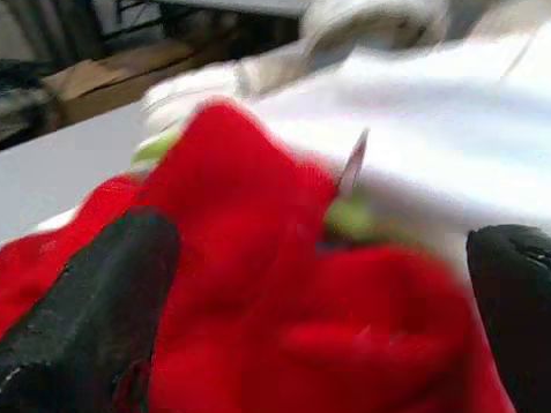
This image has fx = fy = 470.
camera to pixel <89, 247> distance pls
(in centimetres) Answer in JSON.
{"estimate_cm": 7.9}
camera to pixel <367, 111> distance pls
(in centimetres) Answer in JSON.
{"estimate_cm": 19.1}
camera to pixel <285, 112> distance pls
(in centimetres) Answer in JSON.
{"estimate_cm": 20.9}
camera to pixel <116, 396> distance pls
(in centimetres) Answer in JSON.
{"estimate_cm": 6.9}
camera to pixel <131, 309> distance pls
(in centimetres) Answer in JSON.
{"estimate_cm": 7.5}
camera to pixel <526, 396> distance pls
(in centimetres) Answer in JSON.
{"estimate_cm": 7.7}
